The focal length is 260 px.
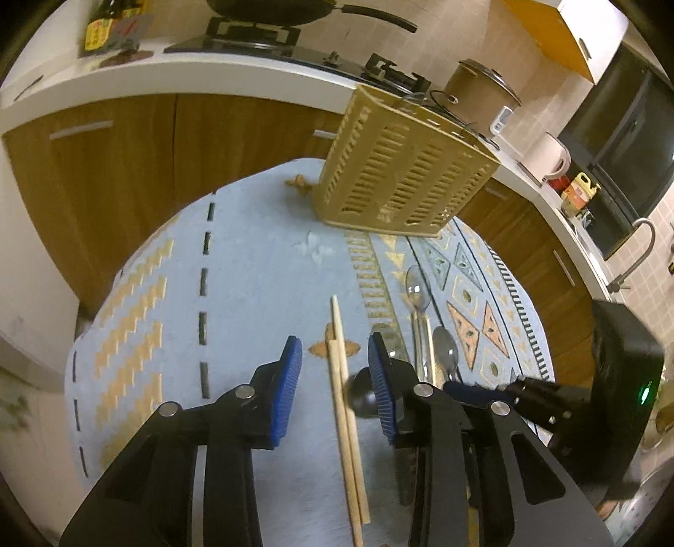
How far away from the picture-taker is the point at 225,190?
253mm

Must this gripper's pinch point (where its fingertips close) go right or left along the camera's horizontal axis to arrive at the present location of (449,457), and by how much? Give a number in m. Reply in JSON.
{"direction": "right", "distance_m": 0.028}

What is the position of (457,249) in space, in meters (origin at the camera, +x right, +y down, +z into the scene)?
(0.179, -0.044, 0.351)

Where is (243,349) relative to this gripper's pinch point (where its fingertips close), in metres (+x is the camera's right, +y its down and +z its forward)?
(-0.068, 0.016, 0.046)

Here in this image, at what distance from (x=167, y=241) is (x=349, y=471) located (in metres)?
0.24

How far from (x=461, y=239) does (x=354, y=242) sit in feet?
0.66

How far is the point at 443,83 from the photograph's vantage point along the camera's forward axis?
803 millimetres

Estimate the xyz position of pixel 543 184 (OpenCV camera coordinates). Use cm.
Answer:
(91.4, -42.1, 81.4)

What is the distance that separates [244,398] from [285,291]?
0.474ft

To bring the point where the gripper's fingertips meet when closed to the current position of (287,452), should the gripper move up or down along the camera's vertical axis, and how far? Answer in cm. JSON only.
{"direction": "down", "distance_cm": 8.3}

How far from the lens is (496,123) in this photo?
0.64 metres

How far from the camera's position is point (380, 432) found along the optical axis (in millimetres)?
175

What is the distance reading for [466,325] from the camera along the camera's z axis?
0.898ft

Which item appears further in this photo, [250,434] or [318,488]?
[318,488]

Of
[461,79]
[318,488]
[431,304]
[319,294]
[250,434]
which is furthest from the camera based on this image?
[461,79]

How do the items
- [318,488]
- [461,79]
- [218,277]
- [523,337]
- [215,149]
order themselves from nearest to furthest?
[318,488] < [218,277] < [523,337] < [215,149] < [461,79]

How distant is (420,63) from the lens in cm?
71.9

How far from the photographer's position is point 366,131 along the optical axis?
0.19 metres

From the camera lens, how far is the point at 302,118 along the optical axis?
34.3 cm

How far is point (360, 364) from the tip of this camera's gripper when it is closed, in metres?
0.08

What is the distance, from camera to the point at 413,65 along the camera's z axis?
723 millimetres

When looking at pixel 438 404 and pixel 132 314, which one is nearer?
pixel 438 404

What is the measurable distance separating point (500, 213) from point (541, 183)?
39.2 cm

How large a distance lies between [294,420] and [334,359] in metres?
0.06

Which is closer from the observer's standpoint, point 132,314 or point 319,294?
point 132,314

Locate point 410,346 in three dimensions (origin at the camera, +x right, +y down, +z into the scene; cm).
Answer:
(6.9, 6.3, 22.9)

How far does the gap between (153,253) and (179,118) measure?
24.4 centimetres
